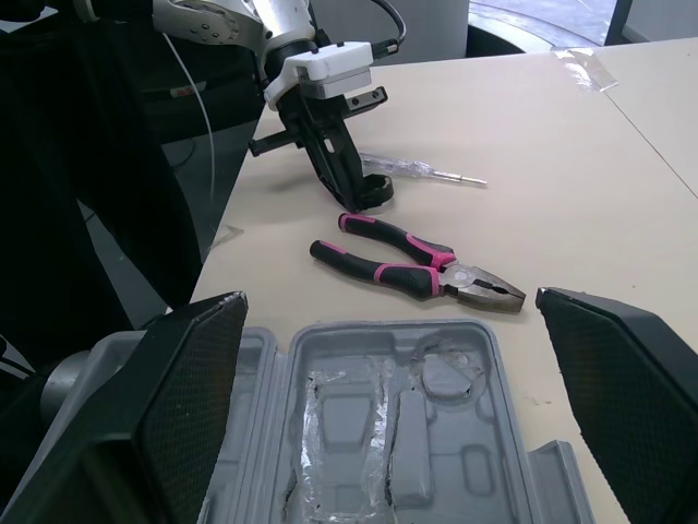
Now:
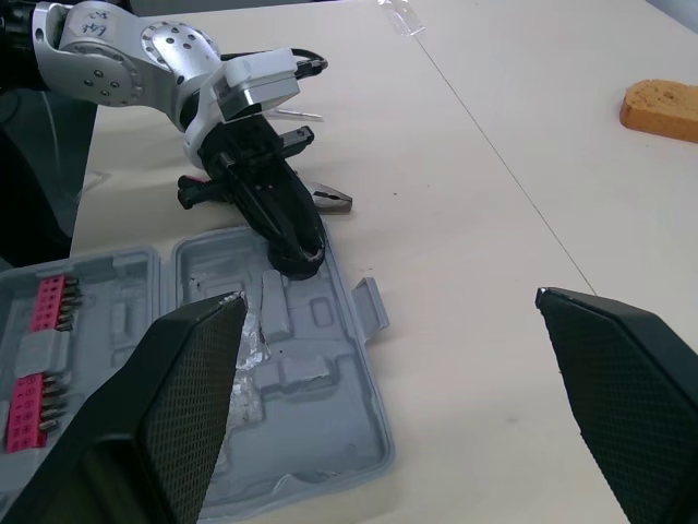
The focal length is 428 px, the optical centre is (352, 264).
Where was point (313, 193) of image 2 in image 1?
[472, 282]
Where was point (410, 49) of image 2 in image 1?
[600, 108]
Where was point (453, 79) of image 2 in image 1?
[662, 146]
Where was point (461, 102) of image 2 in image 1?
[677, 176]
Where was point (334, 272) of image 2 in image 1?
[502, 410]
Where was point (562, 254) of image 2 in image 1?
out of view
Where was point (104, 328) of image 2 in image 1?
hidden
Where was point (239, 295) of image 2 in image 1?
on the gripper
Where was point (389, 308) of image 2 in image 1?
[581, 482]
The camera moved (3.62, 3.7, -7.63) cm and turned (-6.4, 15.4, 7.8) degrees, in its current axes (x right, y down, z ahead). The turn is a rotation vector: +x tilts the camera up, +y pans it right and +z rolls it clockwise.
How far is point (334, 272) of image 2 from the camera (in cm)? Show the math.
In image 1: (502, 410)
Lens distortion: small
Without the rotation = (502, 410) rotated by (6.4, -15.4, -7.8) degrees = (393, 339)
Shift in y = 339 − 272 = 67 px
Pixels from centre = 339 − 264 = 75 px
Depth = (focal length × move down − pixels from centre × move ahead) ÷ shift = (428 × 3.7 − 75 × (-7.63)) ÷ 67 = (1583.6 − (-572.25)) ÷ 67 = 2155.85 ÷ 67 = 32.2 cm
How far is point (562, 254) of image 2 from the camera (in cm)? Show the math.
In image 1: out of view, so can't triangulate
Estimated depth ≈ 35.9 cm
